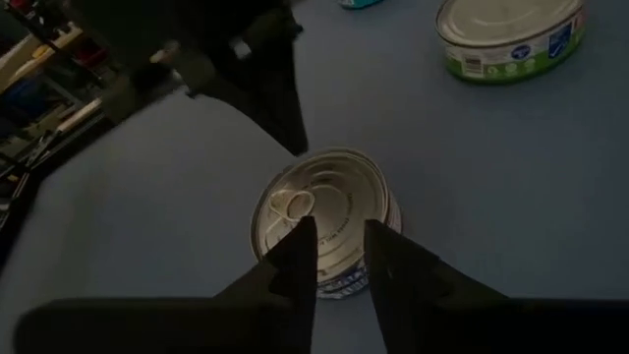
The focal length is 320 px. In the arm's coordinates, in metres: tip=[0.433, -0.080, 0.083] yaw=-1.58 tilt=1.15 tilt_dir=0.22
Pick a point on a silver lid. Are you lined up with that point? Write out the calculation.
Silver lid: pixel (477, 23)
Going straight down, the gripper lands at: (408, 310)
Offset right in the image: about 0.089 m
Offset up in the image: about 0.152 m
Image right, in the arm's axes = (cos(yaw), sin(yaw)) = (cos(-1.58), sin(-1.58)) = (-0.009, -1.000)
Image up, in the arm's axes = (-sin(yaw), cos(yaw)) = (1.000, -0.009)
Move = offset right * image right + offset up * image up = 0.089 * (-0.009, -1.000) + 0.152 * (1.000, -0.009) = (0.151, -0.090) m
Target = tip + move = (0.433, -0.080) + (0.151, -0.090) = (0.584, -0.170) m
Distance to move = sqrt(0.151^2 + (-0.090)^2) = 0.176 m
Lined up (within 0.02 m)? 0.176 >= 0.02, so no
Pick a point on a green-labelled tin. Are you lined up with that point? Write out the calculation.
Green-labelled tin: pixel (509, 38)
Going straight down, the gripper lands at: (408, 310)
Offset right in the image: about 0.097 m
Offset up in the image: about 0.125 m
Image right, in the arm's axes = (cos(yaw), sin(yaw)) = (cos(-1.58), sin(-1.58)) = (-0.009, -1.000)
Image up, in the arm's axes = (-sin(yaw), cos(yaw)) = (1.000, -0.009)
Move = offset right * image right + offset up * image up = 0.097 * (-0.009, -1.000) + 0.125 * (1.000, -0.009) = (0.124, -0.098) m
Target = tip + move = (0.433, -0.080) + (0.124, -0.098) = (0.557, -0.178) m
Distance to move = sqrt(0.124^2 + (-0.098)^2) = 0.158 m
Lined up (within 0.02 m)? 0.158 >= 0.02, so no
